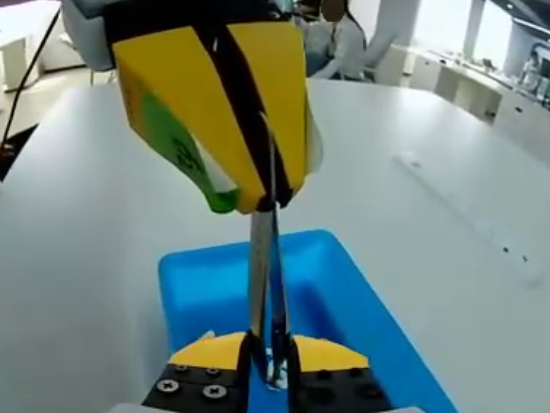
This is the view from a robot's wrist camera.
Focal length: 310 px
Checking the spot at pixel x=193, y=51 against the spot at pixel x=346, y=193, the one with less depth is the spot at pixel x=193, y=51.
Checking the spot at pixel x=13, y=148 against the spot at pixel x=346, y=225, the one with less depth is the spot at pixel x=346, y=225.
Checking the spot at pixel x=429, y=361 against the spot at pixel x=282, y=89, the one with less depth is the spot at pixel x=282, y=89.
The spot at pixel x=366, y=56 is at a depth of 199.4 centimeters.
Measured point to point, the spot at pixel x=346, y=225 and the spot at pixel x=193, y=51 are 26.8 centimeters apart.
